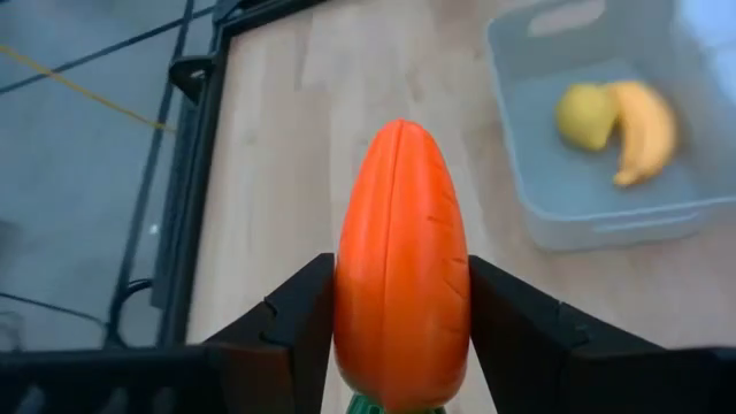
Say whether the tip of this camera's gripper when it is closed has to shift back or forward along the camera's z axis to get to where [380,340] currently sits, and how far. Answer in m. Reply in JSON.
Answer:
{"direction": "back", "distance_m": 0.021}

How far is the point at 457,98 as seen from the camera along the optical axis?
15.07 inches

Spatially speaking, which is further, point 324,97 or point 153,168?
point 153,168

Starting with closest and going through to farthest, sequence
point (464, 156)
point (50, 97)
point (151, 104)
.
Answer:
point (464, 156) < point (151, 104) < point (50, 97)

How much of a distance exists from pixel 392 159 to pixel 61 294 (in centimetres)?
217.7

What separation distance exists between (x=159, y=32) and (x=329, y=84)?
2518mm

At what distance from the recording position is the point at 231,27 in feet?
1.80

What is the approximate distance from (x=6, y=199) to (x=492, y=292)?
3.00 m

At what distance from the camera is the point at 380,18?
47.4 cm

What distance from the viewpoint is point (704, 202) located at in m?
0.20

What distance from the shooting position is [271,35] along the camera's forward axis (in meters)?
0.53

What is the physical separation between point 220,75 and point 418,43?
0.910ft

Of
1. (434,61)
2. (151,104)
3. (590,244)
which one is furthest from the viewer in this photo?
(151,104)

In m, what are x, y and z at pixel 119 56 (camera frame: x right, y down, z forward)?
(-1.647, -1.006, 2.407)

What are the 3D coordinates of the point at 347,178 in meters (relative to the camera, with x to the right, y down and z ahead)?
(-0.024, -0.033, 0.383)

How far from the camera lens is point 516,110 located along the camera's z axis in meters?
0.35

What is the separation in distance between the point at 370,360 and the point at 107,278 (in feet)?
6.43

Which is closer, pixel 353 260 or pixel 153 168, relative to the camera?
pixel 353 260

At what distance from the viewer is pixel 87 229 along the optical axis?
1.82 m

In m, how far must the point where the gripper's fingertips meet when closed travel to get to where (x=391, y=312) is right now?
0.02

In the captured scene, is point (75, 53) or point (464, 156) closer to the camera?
point (464, 156)

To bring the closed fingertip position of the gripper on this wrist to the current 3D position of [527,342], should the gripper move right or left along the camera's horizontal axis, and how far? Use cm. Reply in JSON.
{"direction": "right", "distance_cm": 2.0}

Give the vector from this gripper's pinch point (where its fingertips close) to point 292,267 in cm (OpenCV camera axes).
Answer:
(-8.6, 3.5, 24.9)

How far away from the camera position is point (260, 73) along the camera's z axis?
504 mm

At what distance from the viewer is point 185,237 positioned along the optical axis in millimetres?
400

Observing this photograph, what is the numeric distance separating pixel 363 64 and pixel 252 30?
21.9 cm

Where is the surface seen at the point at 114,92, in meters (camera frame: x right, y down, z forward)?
(-1.566, -0.721, 2.249)
